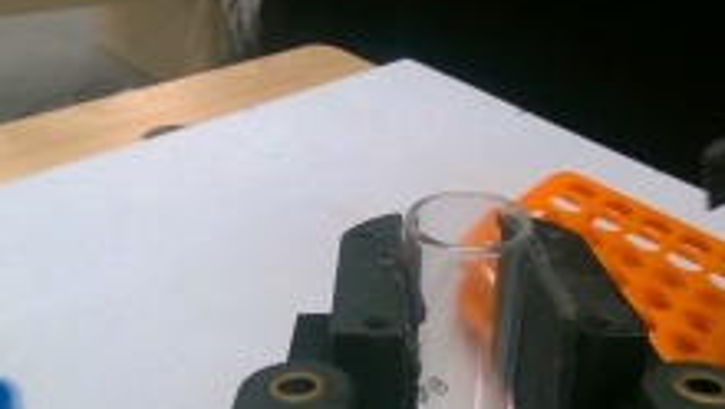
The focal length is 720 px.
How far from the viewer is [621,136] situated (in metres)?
1.180

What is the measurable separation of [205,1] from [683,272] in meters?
1.720

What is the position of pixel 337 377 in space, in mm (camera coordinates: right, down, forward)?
(-3, 18, 74)

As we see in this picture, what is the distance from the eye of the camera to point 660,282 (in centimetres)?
34.3

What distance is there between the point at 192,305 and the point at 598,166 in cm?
33.3

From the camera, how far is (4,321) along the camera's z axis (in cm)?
31.9

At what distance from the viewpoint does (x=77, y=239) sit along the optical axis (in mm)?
378

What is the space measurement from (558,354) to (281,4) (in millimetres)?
1511

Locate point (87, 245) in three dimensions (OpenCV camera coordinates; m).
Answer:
(-0.142, 0.022, 0.374)

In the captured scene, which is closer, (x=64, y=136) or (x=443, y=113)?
(x=64, y=136)

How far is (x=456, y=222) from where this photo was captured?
0.339 ft

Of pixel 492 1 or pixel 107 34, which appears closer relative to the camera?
pixel 492 1

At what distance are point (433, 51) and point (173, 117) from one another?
95.8cm

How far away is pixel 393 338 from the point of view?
0.259ft

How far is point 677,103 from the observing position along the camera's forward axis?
1.101m

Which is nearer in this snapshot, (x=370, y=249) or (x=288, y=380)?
(x=288, y=380)

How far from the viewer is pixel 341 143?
513mm
